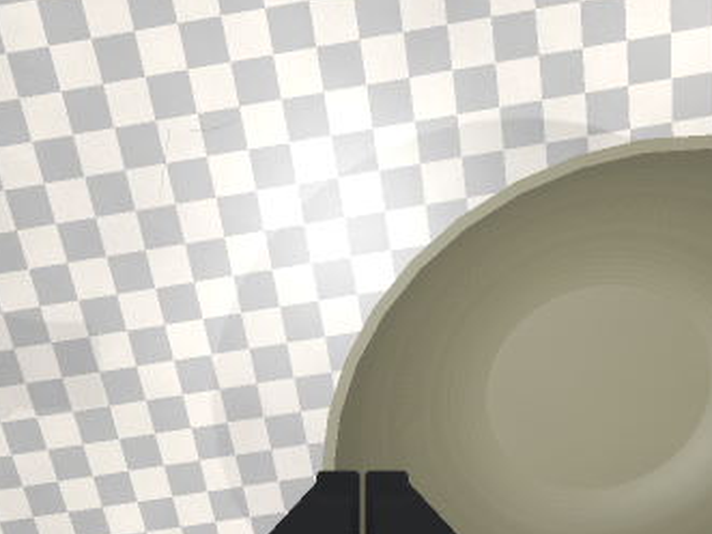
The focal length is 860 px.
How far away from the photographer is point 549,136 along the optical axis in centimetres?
24.5

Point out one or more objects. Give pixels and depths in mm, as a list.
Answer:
- bowl (680, 401): 264 mm

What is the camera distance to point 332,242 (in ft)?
0.82

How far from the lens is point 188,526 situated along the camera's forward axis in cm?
27.8

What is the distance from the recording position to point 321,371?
0.26 m

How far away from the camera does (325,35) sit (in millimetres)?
236

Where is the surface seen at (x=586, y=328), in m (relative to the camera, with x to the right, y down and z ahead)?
(0.068, 0.019, 0.256)

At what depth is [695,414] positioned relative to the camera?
26.5 centimetres

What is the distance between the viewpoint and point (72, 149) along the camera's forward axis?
0.796 ft

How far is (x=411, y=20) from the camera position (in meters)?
0.23
